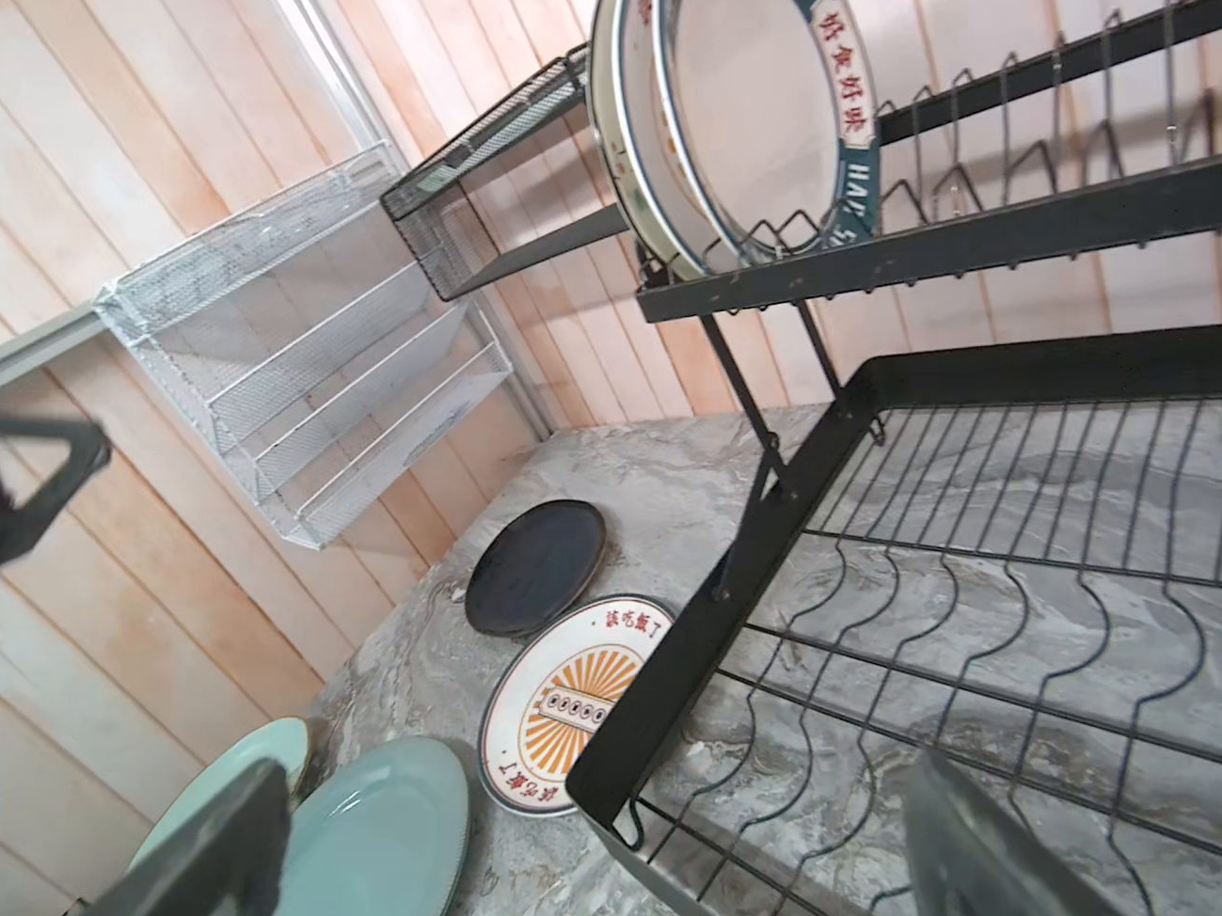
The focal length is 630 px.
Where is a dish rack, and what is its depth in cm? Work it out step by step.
Location: (339, 401)
Opposite edges: (193, 428), (430, 290)
Size in pixels = √((430 − 193)² + (428 − 290)²) = 274 px
True size ≈ 28.7 cm
Depth = focal length × true size / size in pixels = 630 × 28.7 / 274 = 66.0 cm
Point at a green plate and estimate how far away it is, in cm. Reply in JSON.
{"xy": [376, 851], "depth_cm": 46.9}
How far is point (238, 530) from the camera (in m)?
0.73
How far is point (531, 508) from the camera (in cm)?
76.2
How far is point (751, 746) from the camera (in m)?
0.39
